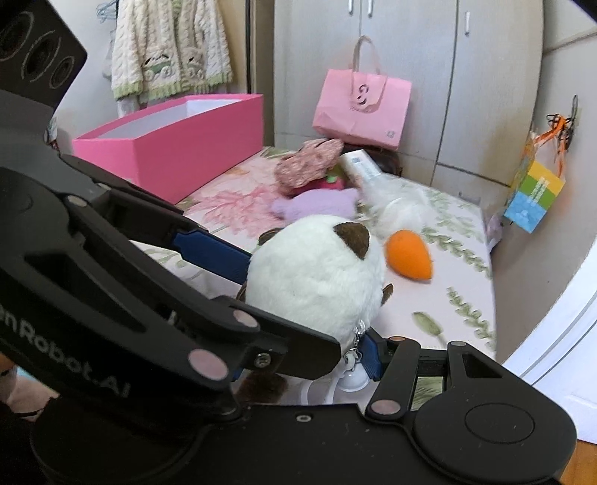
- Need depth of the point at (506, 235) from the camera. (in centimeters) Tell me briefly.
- Its depth is about 86.9 centimetres.
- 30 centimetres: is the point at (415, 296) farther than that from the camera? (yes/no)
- no
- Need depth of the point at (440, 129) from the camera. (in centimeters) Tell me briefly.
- Somewhere near 86.5 centimetres.
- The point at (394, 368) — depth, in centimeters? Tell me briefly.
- It's 7.8 centimetres away.
